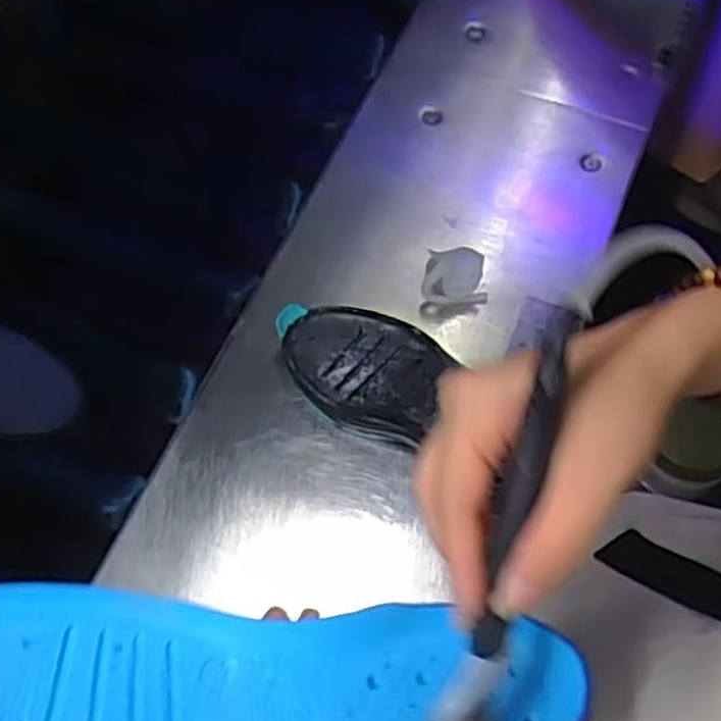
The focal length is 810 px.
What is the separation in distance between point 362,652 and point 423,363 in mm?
268

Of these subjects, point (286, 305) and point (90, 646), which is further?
point (286, 305)

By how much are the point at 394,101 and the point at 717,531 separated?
0.460 meters

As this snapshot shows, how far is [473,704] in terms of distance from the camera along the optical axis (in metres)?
0.285

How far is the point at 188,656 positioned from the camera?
0.320m

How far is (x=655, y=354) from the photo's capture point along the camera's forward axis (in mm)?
277

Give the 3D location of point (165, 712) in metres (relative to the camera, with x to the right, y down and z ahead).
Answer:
(-0.071, 0.130, 0.301)

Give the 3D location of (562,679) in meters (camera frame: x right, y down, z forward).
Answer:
(0.086, 0.135, 0.329)

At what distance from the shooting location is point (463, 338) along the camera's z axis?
597mm

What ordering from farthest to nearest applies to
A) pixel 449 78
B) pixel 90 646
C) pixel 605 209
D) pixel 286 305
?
pixel 449 78 → pixel 605 209 → pixel 286 305 → pixel 90 646

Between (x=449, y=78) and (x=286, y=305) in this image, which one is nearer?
(x=286, y=305)

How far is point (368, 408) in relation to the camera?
55.4cm

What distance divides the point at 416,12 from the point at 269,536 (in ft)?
1.866

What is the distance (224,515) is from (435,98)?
0.418 m

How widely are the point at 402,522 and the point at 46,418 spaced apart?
0.950 ft

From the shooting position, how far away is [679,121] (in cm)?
82.1

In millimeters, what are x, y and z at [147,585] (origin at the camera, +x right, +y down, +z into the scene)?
(-134, 145, 525)

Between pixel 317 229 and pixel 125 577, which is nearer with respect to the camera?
pixel 125 577

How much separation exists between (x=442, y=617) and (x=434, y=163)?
0.449 meters

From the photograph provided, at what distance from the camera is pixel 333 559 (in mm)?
535

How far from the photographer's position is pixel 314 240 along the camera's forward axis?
2.120 ft

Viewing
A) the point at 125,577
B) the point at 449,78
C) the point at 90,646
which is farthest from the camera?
the point at 449,78

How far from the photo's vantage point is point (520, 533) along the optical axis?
0.865ft
